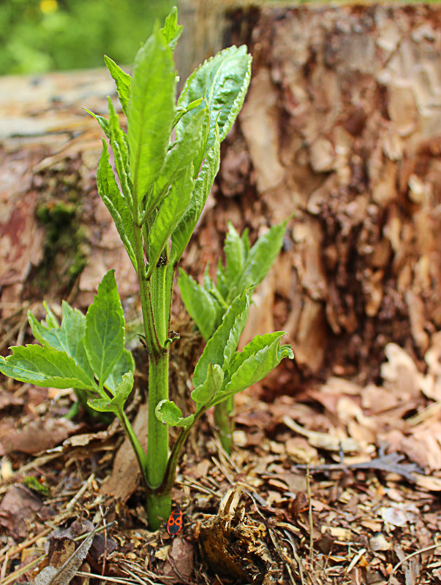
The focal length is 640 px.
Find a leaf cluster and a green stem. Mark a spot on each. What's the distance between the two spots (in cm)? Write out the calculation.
Leaf cluster: pixel (227, 364), depth: about 28.4 cm
Green stem: pixel (156, 380), depth: about 29.2 cm
Offset across the image: about 3.3 cm
Depth offset = 29.2 - 28.4 = 0.8 cm
Total distance = sqrt(offset across the image^2 + depth offset^2) = sqrt(3.3^2 + 0.8^2) = 3.4 cm
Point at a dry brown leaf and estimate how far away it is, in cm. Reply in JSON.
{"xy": [127, 461], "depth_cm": 34.4}
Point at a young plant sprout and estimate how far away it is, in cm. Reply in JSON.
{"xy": [224, 294], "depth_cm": 36.0}
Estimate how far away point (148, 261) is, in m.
0.28
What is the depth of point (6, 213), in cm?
46.8
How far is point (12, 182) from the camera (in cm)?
47.9
